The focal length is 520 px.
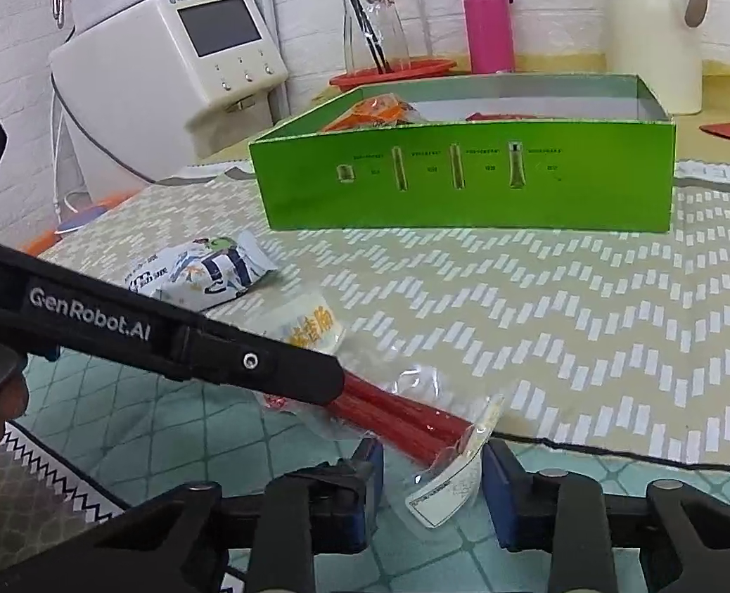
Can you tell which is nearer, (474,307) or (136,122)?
(474,307)

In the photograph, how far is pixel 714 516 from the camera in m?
0.07

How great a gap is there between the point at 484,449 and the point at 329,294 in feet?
0.56

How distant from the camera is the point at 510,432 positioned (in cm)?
17.3

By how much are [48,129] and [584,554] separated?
49.26 inches

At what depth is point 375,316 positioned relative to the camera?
25.4 centimetres

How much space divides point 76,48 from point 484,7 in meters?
0.75

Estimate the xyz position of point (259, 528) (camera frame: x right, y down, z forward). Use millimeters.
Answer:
(-17, 35, 74)

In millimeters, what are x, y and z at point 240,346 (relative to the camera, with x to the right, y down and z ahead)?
(-32, 12, 130)

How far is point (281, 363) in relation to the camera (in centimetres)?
13.7

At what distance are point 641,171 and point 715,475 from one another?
0.609 feet

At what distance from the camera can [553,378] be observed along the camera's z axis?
191 millimetres

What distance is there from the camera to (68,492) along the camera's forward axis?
7.33 inches

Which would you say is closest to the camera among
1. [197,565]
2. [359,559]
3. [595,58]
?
[197,565]

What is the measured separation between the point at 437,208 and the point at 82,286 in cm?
24.4

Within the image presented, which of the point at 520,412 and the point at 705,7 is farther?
the point at 705,7

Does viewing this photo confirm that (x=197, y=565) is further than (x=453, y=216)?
No

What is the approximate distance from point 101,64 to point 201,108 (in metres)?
0.27

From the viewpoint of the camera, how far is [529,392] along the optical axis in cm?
18.8

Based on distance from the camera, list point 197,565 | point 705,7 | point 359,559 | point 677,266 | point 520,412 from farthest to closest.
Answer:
point 705,7, point 677,266, point 520,412, point 359,559, point 197,565

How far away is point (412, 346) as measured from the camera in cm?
22.8

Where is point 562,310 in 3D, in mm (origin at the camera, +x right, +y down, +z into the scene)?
(90, 6, 227)

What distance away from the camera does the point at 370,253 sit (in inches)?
12.45
